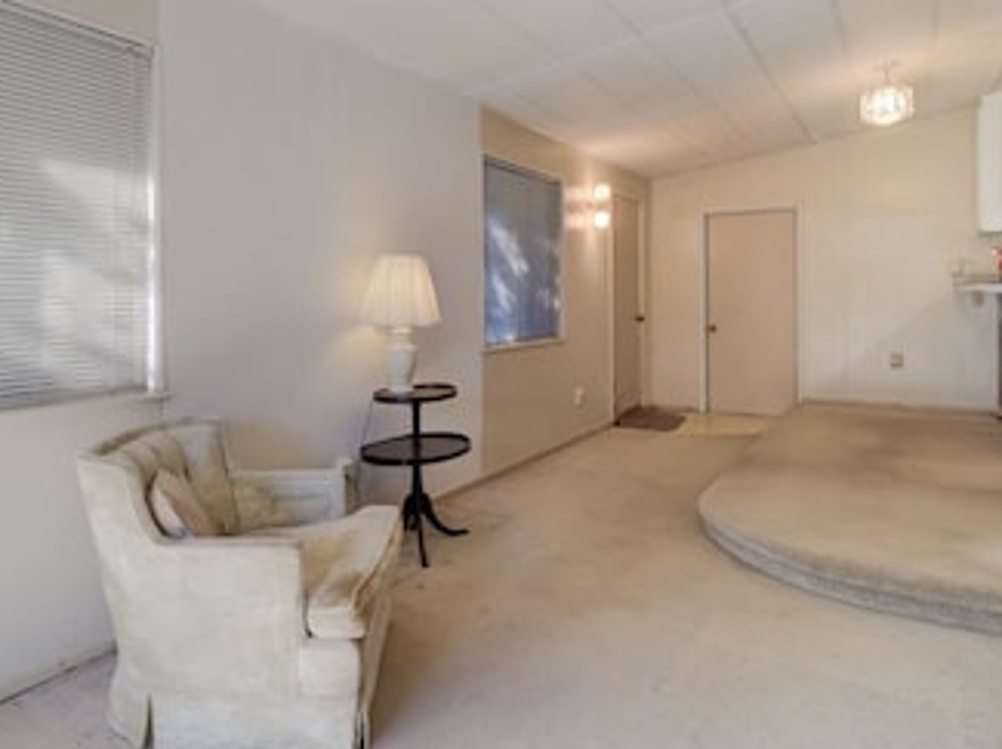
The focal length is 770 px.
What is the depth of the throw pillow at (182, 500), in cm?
216.5
